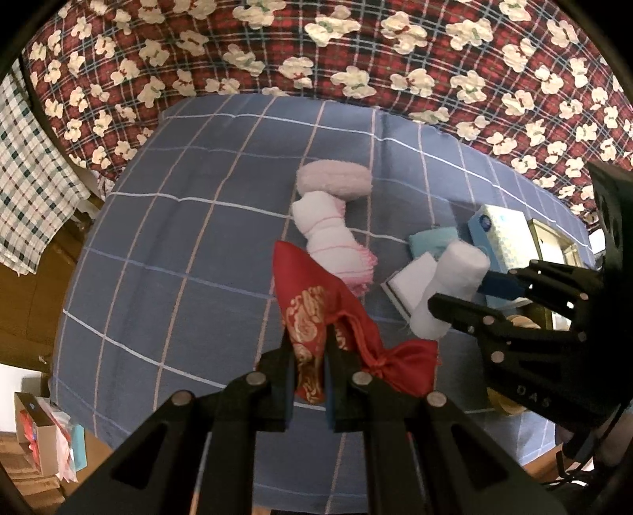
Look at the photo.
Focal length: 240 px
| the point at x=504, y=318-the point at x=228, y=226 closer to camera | point at x=504, y=318 |
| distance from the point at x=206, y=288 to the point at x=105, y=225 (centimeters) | 19.1 |
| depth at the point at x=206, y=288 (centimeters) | 22.0 |
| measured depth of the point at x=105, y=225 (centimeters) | 23.4 |
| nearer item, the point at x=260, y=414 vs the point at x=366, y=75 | point at x=260, y=414 |
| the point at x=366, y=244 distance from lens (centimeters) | 25.3 |
